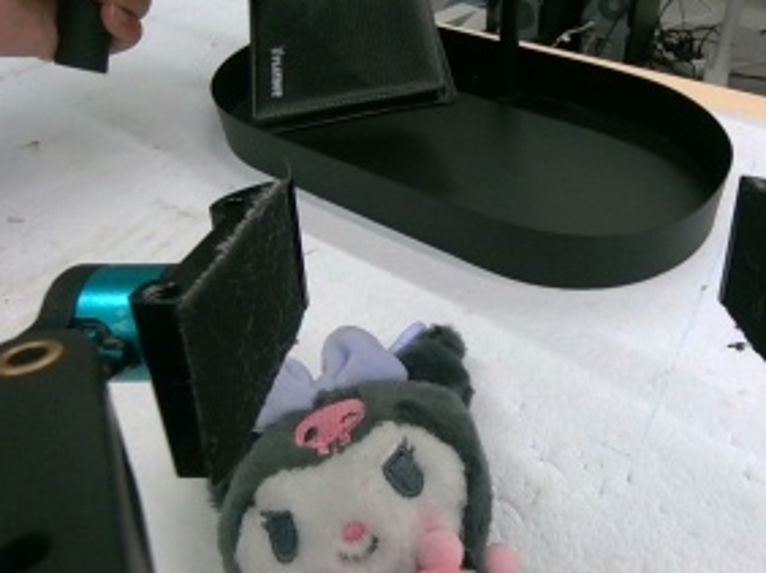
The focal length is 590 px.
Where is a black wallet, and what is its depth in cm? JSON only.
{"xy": [349, 61], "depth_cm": 29.7}
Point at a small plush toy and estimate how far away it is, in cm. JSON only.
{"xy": [357, 495], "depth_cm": 13.0}
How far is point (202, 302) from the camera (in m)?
0.076
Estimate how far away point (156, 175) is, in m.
0.319
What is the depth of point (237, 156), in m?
0.327
